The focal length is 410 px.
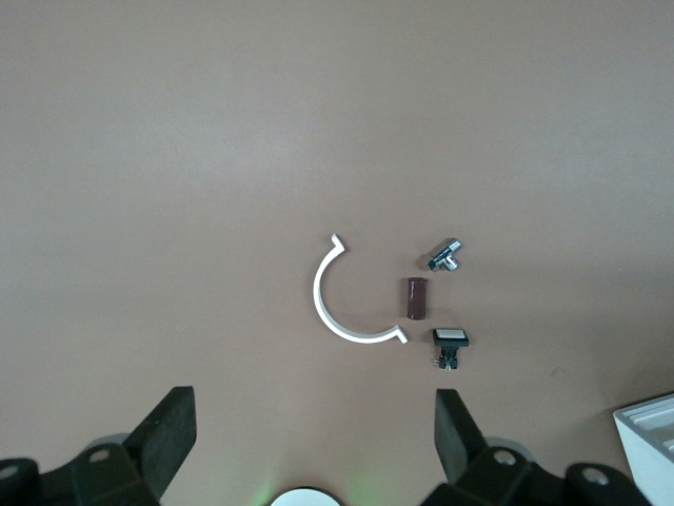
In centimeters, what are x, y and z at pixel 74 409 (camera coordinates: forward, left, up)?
(71.0, 46.7, -26.7)

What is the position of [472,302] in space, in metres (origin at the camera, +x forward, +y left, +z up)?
(0.638, -0.207, -0.070)

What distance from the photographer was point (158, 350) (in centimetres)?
68.3

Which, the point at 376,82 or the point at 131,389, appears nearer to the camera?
the point at 376,82

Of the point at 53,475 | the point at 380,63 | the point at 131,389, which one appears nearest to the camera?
the point at 53,475

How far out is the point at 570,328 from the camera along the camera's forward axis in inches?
24.99

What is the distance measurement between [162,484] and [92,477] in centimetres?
2.9

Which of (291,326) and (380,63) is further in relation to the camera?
(291,326)

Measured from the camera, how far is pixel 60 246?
0.67 metres

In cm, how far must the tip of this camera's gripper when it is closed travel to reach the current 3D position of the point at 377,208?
48.5

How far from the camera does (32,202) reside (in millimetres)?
657

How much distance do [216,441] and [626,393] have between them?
2.231 ft

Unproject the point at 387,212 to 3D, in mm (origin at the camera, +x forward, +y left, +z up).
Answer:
(625, -71, 69)

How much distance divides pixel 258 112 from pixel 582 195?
501mm

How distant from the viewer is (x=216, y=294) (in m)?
0.66

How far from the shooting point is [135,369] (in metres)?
0.69

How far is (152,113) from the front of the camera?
62.4 cm

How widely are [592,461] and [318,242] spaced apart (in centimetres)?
57.4

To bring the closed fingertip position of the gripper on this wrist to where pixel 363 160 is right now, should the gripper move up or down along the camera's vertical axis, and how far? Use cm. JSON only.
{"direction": "up", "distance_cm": 20.8}

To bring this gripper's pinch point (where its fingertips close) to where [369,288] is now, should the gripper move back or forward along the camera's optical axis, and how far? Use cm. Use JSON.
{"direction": "forward", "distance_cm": 48.0}

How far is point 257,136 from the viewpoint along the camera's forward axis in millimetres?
620

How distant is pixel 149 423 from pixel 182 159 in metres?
0.58

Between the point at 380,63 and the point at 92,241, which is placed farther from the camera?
the point at 92,241

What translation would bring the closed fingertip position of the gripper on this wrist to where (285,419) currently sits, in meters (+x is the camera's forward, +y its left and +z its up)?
(0.523, 0.082, -0.210)

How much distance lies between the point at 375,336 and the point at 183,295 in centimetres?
31.8

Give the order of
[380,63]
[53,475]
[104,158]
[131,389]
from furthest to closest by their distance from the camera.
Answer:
[131,389]
[104,158]
[380,63]
[53,475]

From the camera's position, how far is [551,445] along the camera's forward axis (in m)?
0.67
